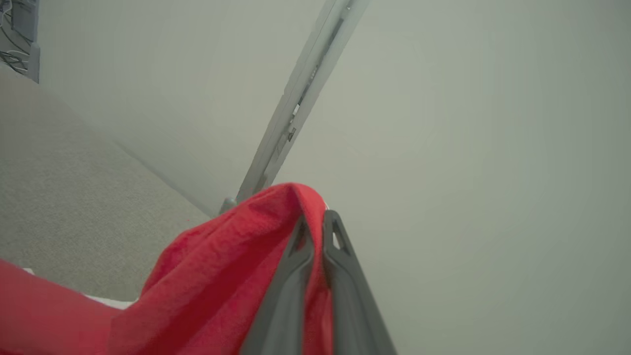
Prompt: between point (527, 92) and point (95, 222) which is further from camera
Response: Looking at point (527, 92) and point (95, 222), the one further back is point (527, 92).

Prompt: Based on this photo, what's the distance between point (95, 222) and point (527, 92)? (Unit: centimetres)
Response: The distance of point (95, 222) from point (527, 92) is about 64.6 cm.

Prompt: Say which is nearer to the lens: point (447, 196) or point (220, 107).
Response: Looking at point (447, 196) and point (220, 107), the camera sits closer to point (447, 196).

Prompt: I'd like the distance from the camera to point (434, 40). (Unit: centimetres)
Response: The camera sees point (434, 40) at a depth of 42.0 cm.

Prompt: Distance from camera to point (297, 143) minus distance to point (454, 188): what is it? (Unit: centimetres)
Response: The distance from the camera to point (297, 143) exceeds that to point (454, 188) by 10.7 cm.

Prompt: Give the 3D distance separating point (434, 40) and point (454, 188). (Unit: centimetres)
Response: distance from point (434, 40) to point (454, 188) is roughly 26.8 cm

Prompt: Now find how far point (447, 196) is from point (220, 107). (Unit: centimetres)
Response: Straight-line distance, point (220, 107) to point (447, 196): 56.2 cm.

